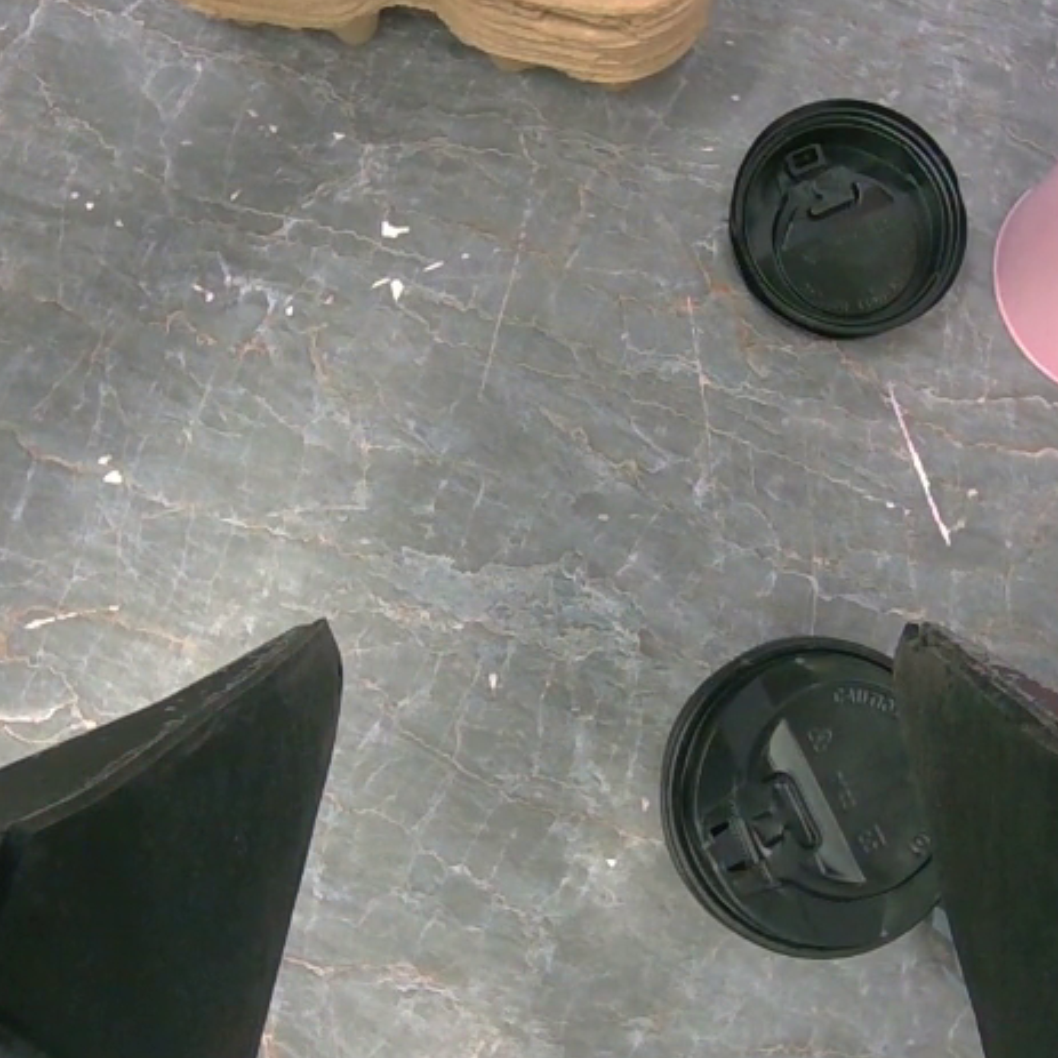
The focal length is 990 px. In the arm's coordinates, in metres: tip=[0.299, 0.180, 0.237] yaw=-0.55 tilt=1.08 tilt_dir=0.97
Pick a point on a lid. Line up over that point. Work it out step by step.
Lid: pixel (796, 832)
Going straight down, the gripper lands at: (568, 694)
Error right in the image ≈ 0.061 m
Error up in the image ≈ -0.041 m
Image right, in the arm's axes = (cos(yaw), sin(yaw)) = (cos(-0.55), sin(-0.55)) = (0.853, -0.523)
Image up, in the arm's axes = (-sin(yaw), cos(yaw)) = (0.523, 0.853)
Move = error right × image right + error up × image up = 0.061 × (0.853, -0.523) + (-0.041) × (0.523, 0.853) = (0.031, -0.067) m
Target = tip + move = (0.299, 0.180) + (0.031, -0.067) = (0.330, 0.113) m
Distance to move = √(0.031² + (-0.067)²) = 0.074 m
Lined up to begin with (within 0.02 m)? 0.074 ≥ 0.02, so no
